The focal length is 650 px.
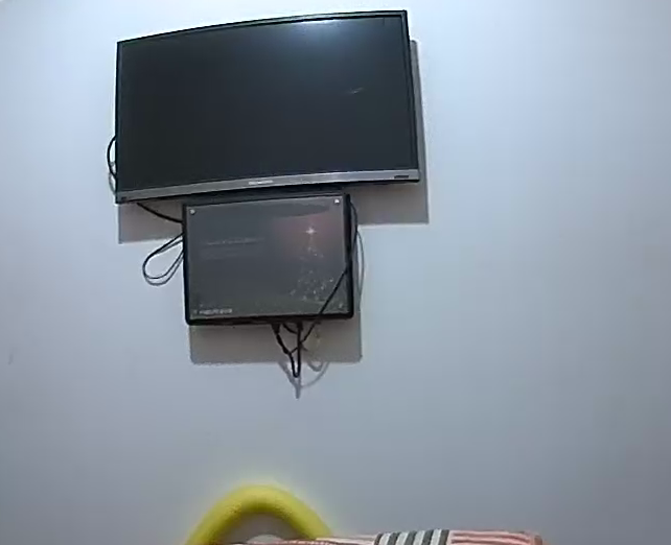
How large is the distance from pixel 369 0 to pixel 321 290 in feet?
2.540

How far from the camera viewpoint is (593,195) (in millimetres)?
1499

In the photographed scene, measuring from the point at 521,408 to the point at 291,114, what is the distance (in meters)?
0.879

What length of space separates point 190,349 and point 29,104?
84.2 cm

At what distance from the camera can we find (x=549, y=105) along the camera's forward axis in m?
1.523

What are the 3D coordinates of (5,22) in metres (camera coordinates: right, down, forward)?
(-0.949, -0.803, 1.662)

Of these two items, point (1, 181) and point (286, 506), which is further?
point (1, 181)

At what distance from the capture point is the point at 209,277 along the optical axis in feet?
4.828

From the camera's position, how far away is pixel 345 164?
4.849 ft

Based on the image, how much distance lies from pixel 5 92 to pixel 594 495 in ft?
6.293

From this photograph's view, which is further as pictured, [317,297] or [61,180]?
[61,180]

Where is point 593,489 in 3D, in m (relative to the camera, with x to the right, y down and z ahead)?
(0.647, 0.509, 1.447)

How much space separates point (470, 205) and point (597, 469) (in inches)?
28.05

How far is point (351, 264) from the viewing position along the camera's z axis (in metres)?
1.453

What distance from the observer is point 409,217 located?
152.7cm

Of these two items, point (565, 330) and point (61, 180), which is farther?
point (61, 180)

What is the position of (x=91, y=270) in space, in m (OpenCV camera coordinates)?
(-0.619, -0.022, 1.577)

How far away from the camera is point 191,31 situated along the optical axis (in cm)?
153.1

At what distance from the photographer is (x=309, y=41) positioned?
1508 mm

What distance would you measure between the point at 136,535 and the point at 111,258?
0.722 metres

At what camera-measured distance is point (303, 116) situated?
149.3 cm
